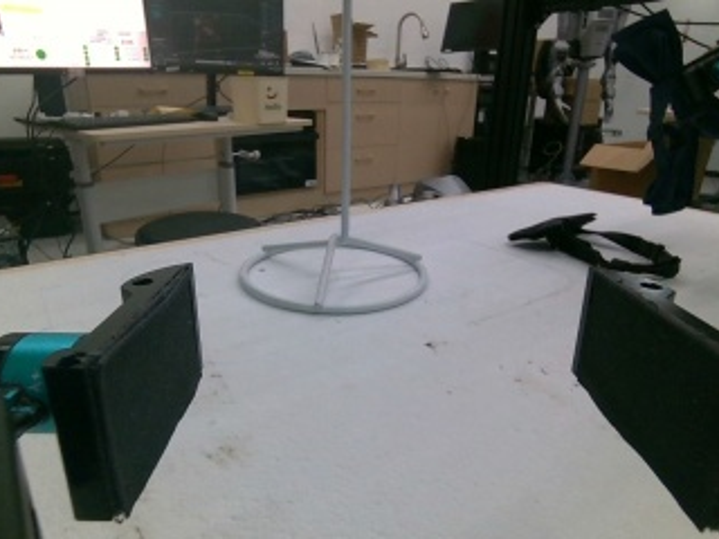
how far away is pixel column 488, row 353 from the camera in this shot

I'd say 26.3 centimetres.

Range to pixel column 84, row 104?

I'd say 214.3 centimetres.

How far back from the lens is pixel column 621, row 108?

390.2 centimetres from the camera.

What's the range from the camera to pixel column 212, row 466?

Looks like 18.0 centimetres.

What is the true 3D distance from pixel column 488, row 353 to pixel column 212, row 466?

Looks like 15.2 centimetres.

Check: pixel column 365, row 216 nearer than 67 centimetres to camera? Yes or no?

Yes.

